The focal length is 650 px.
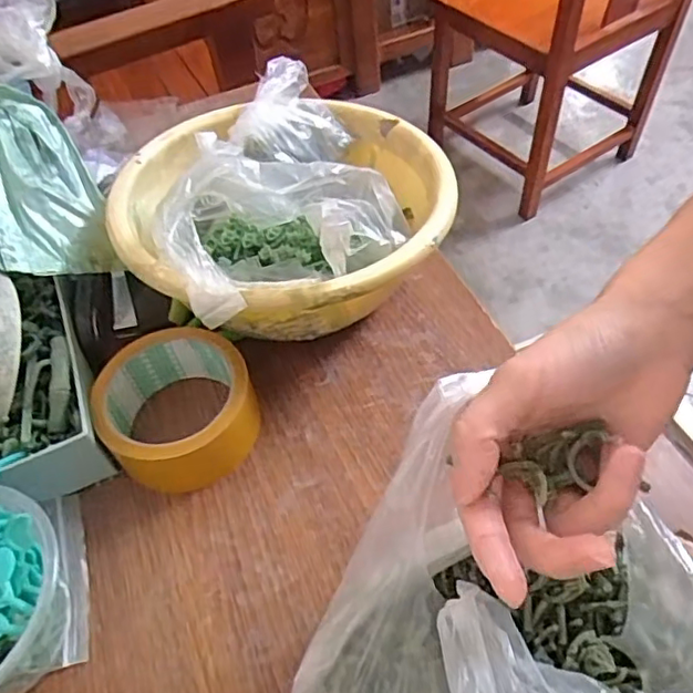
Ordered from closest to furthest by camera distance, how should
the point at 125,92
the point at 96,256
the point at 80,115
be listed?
the point at 96,256, the point at 80,115, the point at 125,92

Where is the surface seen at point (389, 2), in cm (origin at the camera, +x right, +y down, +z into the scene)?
(12.5, -100.9, 190.4)

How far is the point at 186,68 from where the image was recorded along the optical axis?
44.97 inches

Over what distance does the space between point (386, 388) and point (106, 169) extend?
0.972ft

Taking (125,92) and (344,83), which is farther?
(344,83)

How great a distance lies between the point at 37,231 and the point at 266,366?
0.574ft

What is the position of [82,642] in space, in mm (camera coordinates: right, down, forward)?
(-142, 159, 348)

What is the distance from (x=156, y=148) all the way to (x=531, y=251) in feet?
3.989

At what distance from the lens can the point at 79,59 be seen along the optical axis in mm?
888

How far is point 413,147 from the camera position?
47.9cm

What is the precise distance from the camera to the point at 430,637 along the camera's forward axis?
10.28 inches

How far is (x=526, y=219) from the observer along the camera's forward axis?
1600mm

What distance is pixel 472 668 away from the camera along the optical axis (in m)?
0.223

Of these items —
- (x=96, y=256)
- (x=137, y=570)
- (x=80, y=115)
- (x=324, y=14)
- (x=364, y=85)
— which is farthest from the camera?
(x=364, y=85)

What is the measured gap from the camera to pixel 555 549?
229 millimetres

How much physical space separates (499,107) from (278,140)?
4.978 ft

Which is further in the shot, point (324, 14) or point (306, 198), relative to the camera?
point (324, 14)

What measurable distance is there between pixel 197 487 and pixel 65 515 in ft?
0.258

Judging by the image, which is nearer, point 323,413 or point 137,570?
point 137,570

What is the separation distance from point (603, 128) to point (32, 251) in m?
1.723

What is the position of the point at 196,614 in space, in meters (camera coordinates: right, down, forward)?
(-0.081, 0.144, 0.349)

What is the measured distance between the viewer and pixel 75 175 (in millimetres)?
473

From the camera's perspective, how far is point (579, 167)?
1.583m
